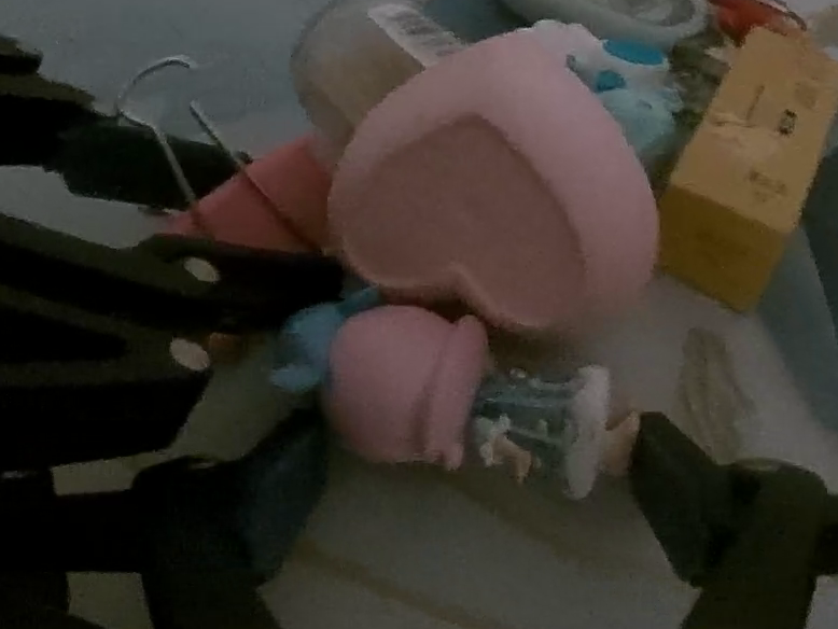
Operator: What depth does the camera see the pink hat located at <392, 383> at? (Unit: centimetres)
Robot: Its depth is about 13.0 cm.
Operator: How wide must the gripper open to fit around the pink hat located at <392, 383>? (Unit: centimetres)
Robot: Around 2.5 cm across.
